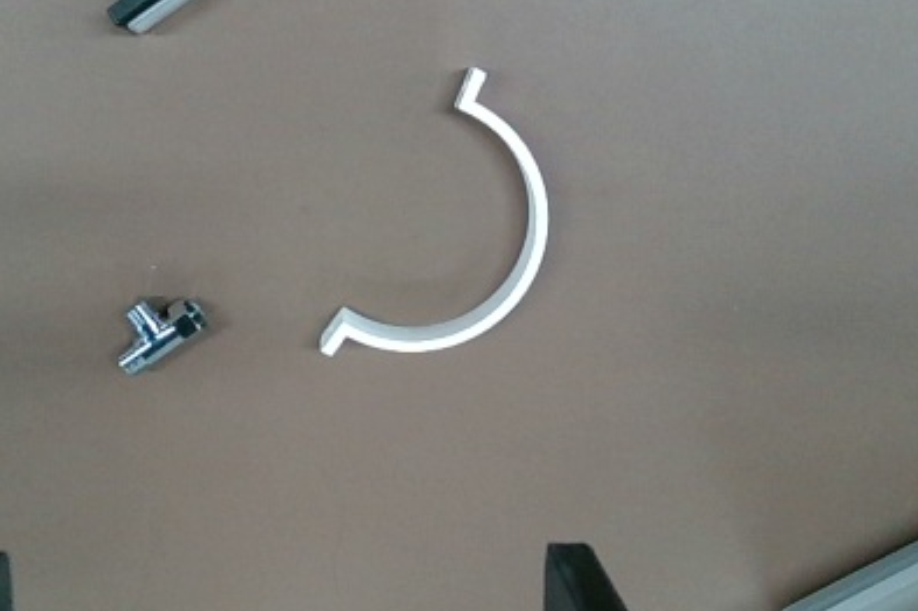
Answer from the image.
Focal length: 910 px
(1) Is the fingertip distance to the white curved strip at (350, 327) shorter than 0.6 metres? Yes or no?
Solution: yes
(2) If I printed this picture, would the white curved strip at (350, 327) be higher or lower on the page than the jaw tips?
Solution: higher
